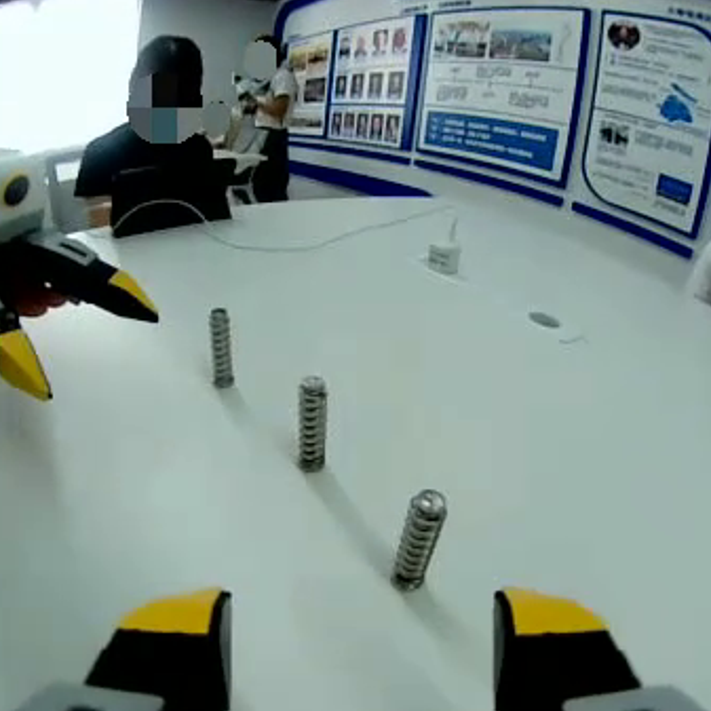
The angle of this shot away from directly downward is 61 deg.
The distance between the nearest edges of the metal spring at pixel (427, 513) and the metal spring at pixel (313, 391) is 8.0 cm.
